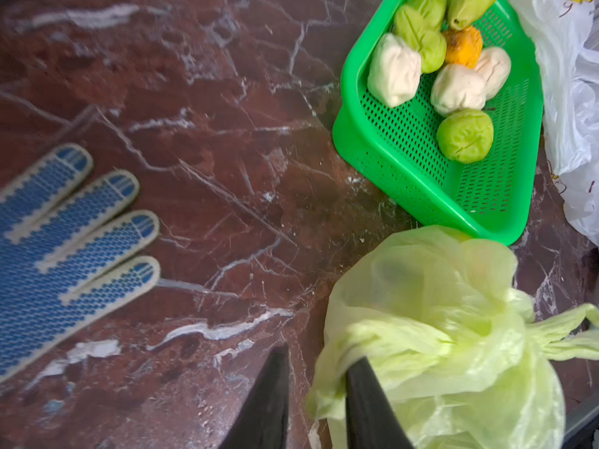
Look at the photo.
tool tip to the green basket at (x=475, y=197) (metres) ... 0.353
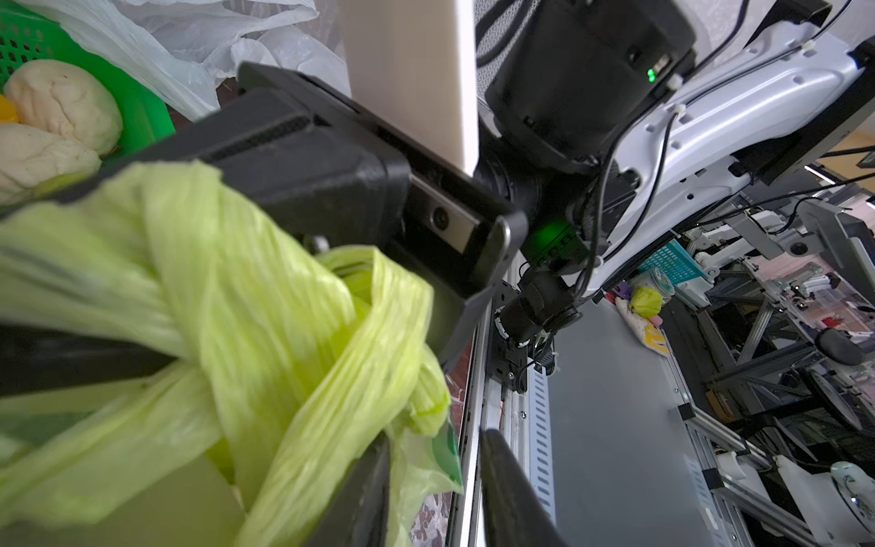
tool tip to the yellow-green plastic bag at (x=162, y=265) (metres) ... 0.082
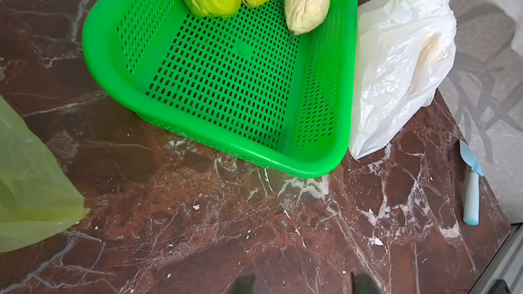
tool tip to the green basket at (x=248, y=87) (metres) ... 0.329
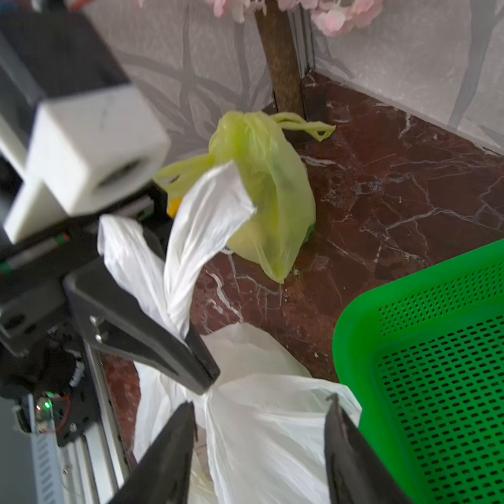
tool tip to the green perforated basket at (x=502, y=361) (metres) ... 0.367
